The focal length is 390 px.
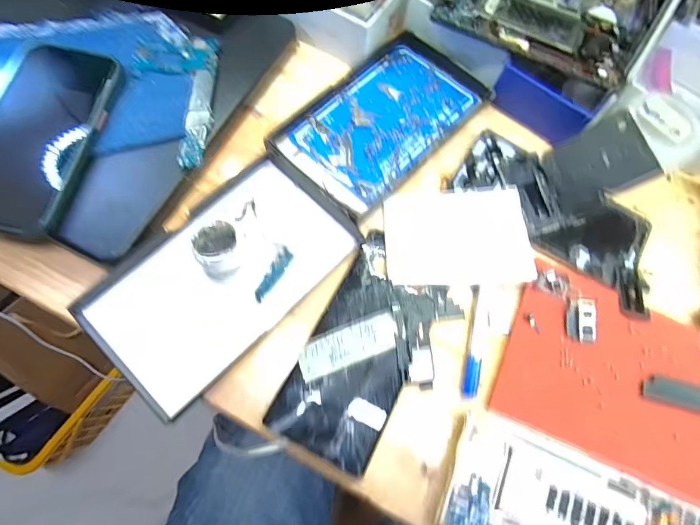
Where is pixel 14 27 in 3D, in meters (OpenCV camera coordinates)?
(-0.267, -0.187, 0.311)

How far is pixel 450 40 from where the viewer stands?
32.4cm

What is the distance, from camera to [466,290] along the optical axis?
0.942 ft

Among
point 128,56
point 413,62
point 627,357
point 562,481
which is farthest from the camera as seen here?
point 413,62

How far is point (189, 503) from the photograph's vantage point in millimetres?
384

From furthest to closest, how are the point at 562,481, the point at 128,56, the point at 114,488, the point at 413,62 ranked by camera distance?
the point at 114,488 → the point at 413,62 → the point at 128,56 → the point at 562,481

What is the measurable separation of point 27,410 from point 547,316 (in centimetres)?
96.0

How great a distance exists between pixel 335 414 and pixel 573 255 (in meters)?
0.216

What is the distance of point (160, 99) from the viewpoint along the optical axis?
0.300 metres

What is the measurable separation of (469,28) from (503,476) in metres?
0.323

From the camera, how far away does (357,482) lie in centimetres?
24.4

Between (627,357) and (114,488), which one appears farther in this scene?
(114,488)

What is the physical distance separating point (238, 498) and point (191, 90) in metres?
0.371

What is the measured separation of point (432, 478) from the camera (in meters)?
0.247

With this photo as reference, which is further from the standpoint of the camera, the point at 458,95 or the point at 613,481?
the point at 458,95

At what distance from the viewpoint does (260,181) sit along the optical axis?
30.6cm

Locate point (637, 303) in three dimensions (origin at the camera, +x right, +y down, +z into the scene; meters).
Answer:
(0.209, 0.030, 0.289)

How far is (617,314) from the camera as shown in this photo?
285mm

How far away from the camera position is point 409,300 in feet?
0.914

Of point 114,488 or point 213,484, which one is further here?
point 114,488

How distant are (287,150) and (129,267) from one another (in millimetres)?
145

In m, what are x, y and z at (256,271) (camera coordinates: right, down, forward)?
(-0.066, 0.006, 0.280)

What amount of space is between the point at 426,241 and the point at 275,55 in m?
0.217
